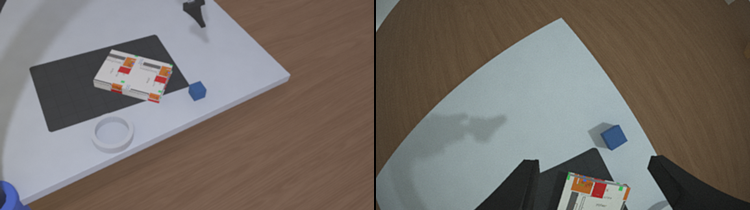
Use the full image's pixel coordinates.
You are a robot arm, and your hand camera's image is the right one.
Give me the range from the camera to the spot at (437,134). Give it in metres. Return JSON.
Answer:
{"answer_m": 0.316}
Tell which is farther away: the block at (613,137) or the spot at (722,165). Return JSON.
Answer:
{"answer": "spot at (722,165)"}
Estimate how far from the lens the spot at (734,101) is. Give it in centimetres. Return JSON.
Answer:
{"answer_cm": 91.4}
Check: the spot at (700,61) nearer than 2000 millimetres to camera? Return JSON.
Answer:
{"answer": true}
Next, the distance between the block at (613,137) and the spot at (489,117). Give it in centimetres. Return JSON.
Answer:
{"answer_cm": 24.8}
